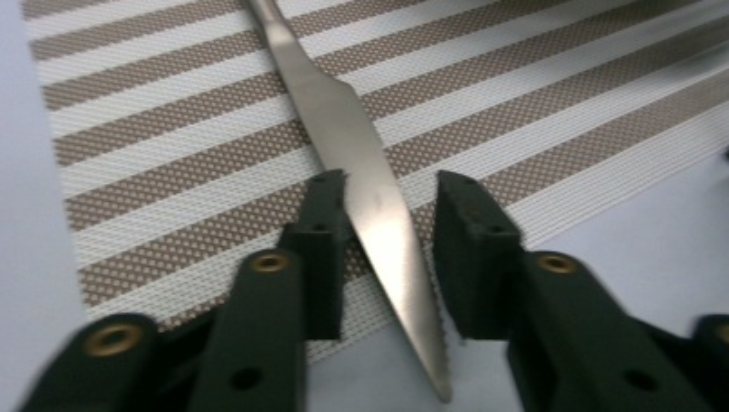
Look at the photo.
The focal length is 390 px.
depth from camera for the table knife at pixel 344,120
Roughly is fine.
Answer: roughly 117 millimeters
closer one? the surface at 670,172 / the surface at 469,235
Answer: the surface at 469,235
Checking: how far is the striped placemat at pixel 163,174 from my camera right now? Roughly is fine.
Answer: roughly 117 millimeters
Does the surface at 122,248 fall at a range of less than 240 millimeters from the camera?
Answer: yep
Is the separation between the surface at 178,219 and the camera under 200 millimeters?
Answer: yep
